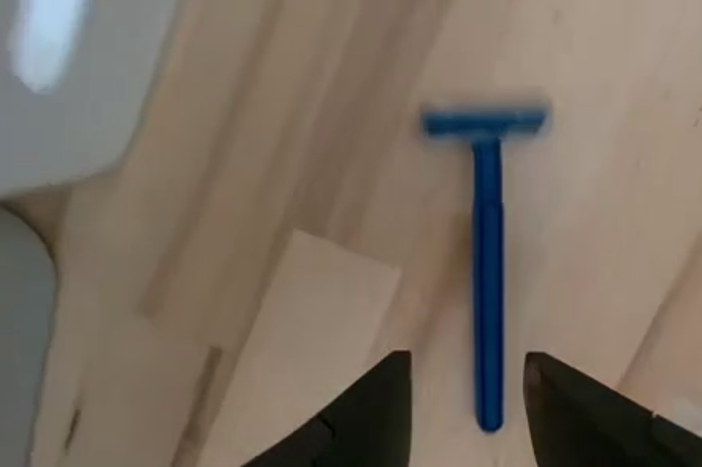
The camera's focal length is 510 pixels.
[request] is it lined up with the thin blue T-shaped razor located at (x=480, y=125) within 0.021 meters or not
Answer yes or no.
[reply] No
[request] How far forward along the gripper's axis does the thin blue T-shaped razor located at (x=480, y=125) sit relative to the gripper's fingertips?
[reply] 7.5 centimeters from the fingertips.
